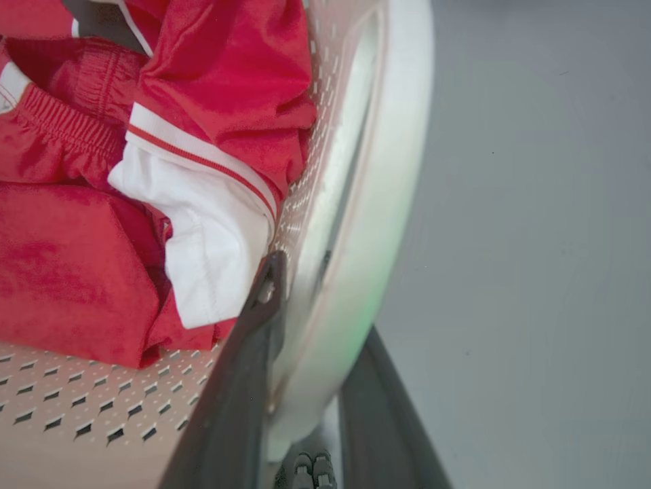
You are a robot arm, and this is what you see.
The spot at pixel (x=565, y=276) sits 18.0 inches from the camera.
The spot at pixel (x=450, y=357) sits 17.4 inches from the camera.
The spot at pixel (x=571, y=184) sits 18.1 inches from the camera.
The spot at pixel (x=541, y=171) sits 18.0 inches from the camera.
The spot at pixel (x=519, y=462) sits 17.5 inches from the camera.
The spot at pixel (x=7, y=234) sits 5.9 inches from the camera.
